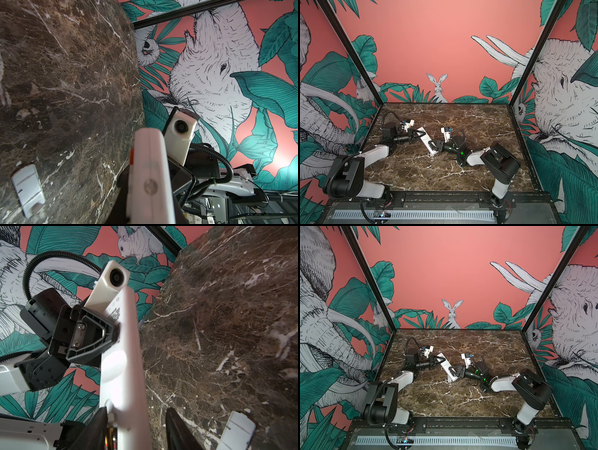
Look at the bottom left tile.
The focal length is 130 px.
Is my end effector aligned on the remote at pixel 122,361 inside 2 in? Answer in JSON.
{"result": true}

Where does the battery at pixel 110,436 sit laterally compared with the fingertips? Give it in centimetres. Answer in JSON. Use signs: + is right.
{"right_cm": -1.6}

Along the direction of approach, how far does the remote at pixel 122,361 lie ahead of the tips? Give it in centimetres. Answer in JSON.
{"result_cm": 1.9}

